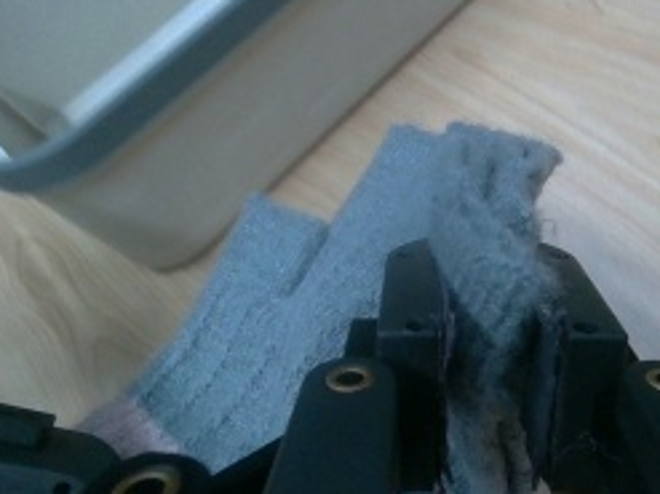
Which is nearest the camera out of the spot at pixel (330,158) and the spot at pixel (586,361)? the spot at pixel (586,361)
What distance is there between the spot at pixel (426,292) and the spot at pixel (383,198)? about 60 mm
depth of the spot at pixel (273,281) about 168 mm
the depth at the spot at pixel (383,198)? about 145 mm
